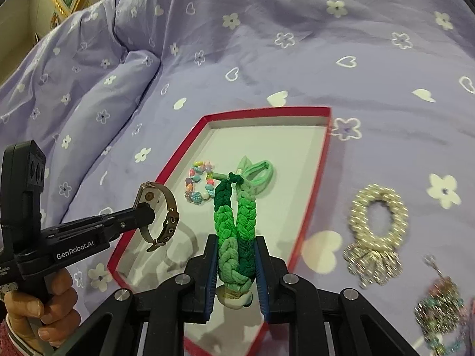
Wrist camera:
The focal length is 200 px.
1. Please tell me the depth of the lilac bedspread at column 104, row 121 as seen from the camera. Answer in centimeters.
I'd estimate 49.5cm.
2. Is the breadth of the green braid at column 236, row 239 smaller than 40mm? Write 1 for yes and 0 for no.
1
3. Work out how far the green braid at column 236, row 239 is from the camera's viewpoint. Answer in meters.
It's about 0.119m away.
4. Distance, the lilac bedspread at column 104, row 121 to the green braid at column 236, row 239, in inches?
Straight line: 23.3in.
